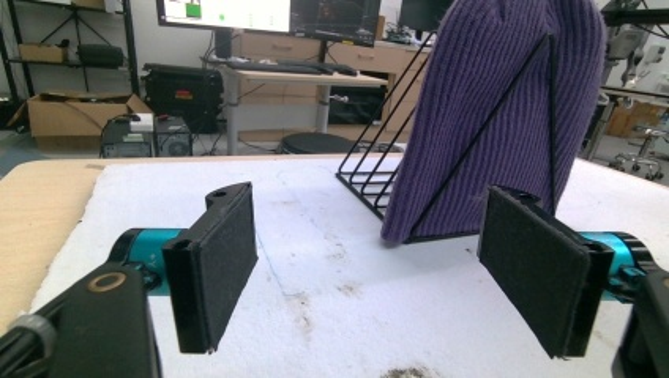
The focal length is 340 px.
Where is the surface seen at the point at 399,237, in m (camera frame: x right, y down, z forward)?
(0.054, 0.040, 0.285)

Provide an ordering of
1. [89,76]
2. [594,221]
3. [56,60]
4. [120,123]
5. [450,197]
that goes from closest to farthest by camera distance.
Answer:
[450,197], [594,221], [120,123], [56,60], [89,76]

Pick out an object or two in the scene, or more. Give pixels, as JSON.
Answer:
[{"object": "wire rack", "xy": [371, 185]}]

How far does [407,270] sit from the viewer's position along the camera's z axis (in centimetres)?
26.2

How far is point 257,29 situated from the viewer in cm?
166.8

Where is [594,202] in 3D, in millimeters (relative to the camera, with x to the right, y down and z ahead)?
(345, 18, 452)

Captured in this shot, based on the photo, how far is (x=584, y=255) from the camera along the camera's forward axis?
6.4cm

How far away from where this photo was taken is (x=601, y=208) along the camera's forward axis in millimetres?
435

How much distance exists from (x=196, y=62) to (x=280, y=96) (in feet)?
4.134

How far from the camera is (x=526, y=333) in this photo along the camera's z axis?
0.215 m

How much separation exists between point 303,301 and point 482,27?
0.226m

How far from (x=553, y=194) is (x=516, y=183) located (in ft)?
0.204

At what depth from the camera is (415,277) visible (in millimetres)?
255

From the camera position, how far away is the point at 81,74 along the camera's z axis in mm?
2601

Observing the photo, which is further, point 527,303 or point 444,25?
point 444,25

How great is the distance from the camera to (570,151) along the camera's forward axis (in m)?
0.330

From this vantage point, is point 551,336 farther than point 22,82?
No

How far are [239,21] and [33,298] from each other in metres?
1.664
